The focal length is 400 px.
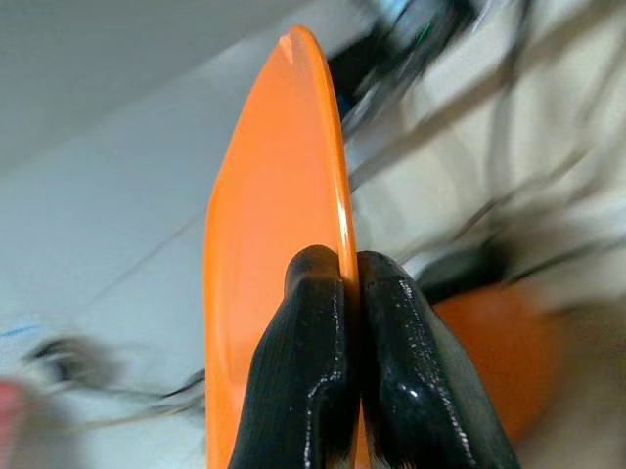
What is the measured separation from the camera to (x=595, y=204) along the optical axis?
359mm

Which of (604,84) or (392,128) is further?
(392,128)

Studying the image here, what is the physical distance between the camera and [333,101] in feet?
0.317

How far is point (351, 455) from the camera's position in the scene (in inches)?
2.44

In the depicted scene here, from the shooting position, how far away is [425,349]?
0.061 meters

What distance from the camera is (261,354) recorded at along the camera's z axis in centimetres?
6.5

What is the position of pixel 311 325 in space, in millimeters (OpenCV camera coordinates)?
(0, 16, 65)

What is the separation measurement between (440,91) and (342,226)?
32.6cm

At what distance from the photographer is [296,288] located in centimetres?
7.3

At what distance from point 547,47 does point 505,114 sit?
0.064m

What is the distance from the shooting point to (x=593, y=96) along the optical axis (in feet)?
0.996

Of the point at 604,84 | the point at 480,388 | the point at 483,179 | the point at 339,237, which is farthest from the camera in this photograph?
the point at 483,179

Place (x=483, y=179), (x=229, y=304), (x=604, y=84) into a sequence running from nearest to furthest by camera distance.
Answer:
(x=229, y=304), (x=604, y=84), (x=483, y=179)

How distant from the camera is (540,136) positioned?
1.134 ft

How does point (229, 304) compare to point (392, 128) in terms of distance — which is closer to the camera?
point (229, 304)

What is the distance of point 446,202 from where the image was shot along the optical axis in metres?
0.470

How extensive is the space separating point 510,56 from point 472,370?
0.307m

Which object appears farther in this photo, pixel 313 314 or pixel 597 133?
pixel 597 133

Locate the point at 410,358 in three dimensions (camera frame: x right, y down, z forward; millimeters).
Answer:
(15, 20, 60)

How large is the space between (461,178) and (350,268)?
0.391m

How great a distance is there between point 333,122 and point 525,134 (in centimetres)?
32.6

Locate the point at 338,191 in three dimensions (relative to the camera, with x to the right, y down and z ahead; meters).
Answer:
(0.006, -0.008, 0.088)

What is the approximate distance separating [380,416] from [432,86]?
366 millimetres
